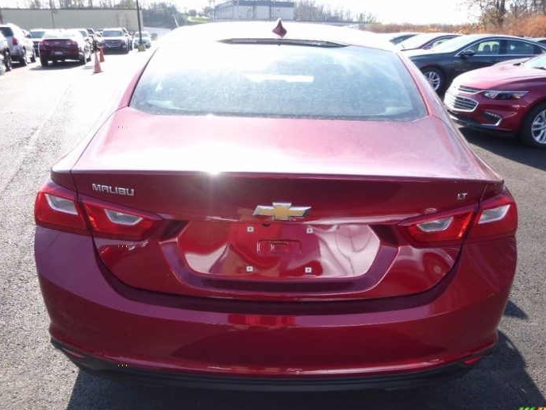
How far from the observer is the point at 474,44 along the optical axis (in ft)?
40.1

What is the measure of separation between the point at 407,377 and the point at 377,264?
44cm

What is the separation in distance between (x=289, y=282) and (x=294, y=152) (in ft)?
1.58

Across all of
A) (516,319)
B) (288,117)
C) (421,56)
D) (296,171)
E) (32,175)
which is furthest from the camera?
(421,56)

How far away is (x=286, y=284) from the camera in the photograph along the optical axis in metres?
1.74

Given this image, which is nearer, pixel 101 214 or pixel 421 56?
pixel 101 214

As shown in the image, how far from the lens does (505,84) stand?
7518 mm

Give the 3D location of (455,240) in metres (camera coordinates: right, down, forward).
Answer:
(0.66, 0.13, 1.79)

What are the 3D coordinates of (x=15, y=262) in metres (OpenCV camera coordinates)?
(-1.85, 0.41, 3.58)

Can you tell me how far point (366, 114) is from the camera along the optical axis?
2.30 metres

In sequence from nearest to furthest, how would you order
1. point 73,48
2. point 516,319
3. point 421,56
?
point 516,319 → point 421,56 → point 73,48

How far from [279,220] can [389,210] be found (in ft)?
1.24

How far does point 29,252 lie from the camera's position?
372 cm

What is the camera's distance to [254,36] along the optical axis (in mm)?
2926

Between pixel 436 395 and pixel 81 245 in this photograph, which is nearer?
pixel 81 245

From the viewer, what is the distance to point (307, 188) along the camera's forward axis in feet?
5.39

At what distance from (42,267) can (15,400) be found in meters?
0.84

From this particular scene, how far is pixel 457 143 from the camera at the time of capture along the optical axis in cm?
211

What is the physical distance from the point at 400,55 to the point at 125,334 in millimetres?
2213

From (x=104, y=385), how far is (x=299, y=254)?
1343 mm

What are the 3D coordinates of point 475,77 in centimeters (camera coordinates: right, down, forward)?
(336, -211, 820)

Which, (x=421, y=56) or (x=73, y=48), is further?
(x=73, y=48)

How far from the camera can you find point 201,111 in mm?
2247
